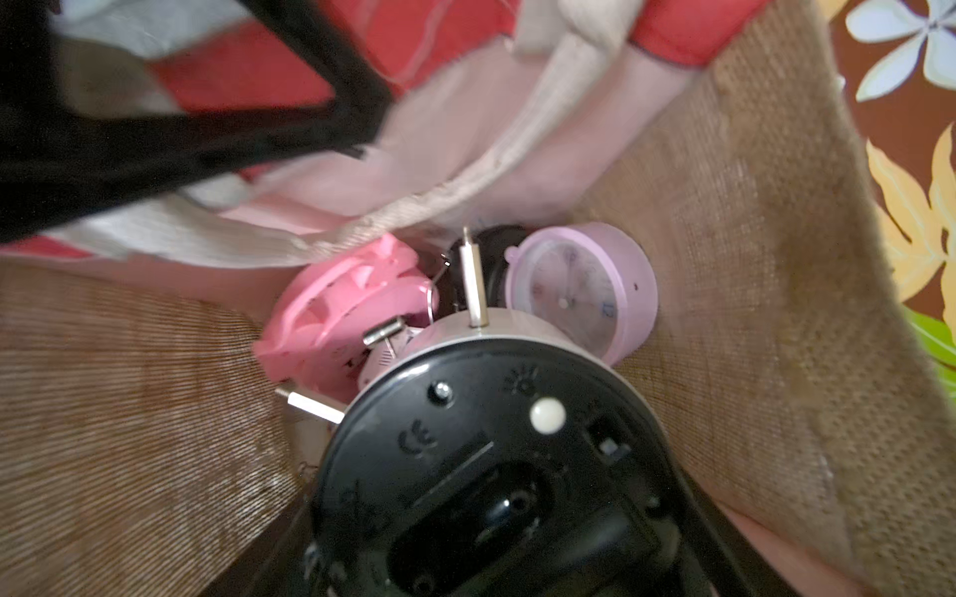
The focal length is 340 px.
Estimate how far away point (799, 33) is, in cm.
8.8
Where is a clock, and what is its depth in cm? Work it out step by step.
Position in the image: (579, 280)
Edges: (520, 244), (654, 320)
Size in the image = √((654 − 520)² + (320 − 244)²) = 154 px
Physical size ≈ 8.4 cm
Depth = focal length × physical size ÷ size in the image = 340 × 8.4 ÷ 154 = 18.5 cm
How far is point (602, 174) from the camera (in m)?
0.189
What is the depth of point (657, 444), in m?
0.072
